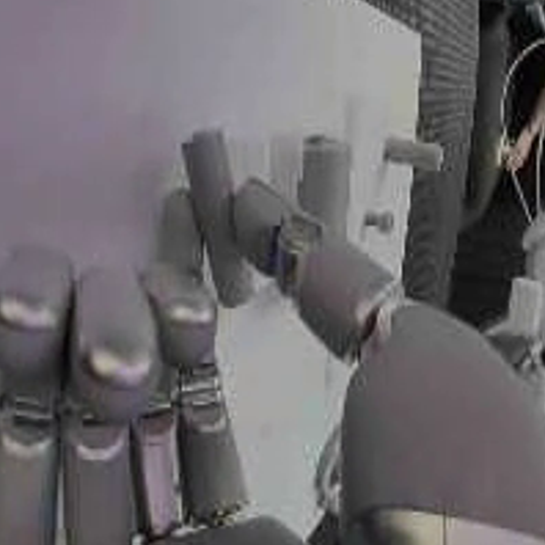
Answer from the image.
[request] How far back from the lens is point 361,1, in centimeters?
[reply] Roughly 22.4 cm.
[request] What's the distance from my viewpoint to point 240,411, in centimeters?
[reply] Roughly 19.9 cm.
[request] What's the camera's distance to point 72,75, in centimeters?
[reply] Roughly 9.8 cm.
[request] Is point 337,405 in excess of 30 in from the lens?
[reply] No.
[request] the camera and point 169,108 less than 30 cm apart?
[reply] Yes.
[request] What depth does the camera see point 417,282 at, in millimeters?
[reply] Roughly 467 mm.
